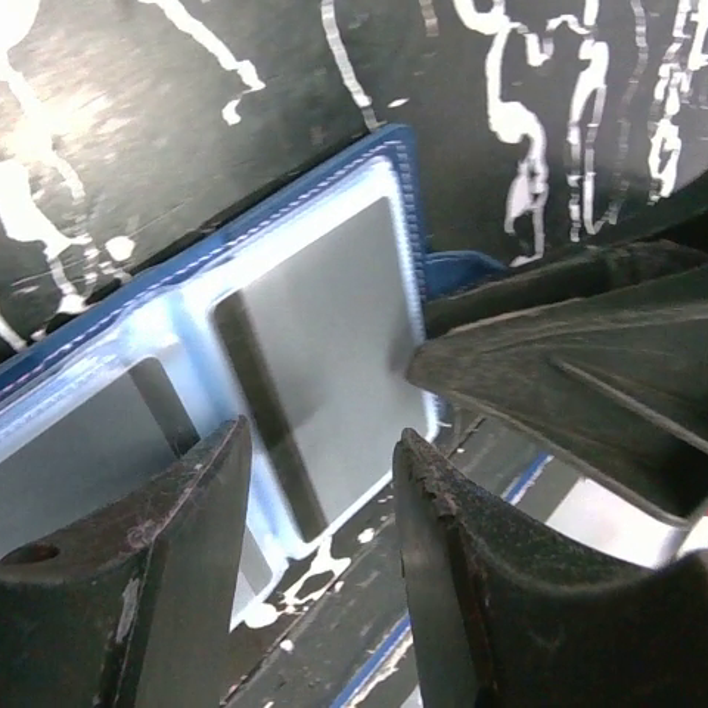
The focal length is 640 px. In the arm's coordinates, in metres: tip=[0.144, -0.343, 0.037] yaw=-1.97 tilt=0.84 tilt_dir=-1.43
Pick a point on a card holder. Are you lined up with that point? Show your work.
Card holder: pixel (266, 331)
Spot straight below the gripper: (275, 411)
Gap right in the picture ≈ -0.002 m
Gap up in the picture ≈ 0.022 m
Picture right, in the arm's axes = (cos(yaw), sin(yaw)) = (cos(-1.97), sin(-1.97)) = (-0.389, -0.921)
Picture up, in the arm's axes = (-sin(yaw), cos(yaw)) = (0.921, -0.389)
Move = gap right * picture right + gap up * picture up = -0.002 * (-0.389, -0.921) + 0.022 * (0.921, -0.389) = (0.021, -0.007) m
New position = tip + move = (0.144, -0.343) + (0.021, -0.007) = (0.165, -0.350) m
Length of the move = sqrt(0.021^2 + (-0.007)^2) = 0.022 m
Lined up (within 0.02 m)? 0.022 >= 0.02, so no
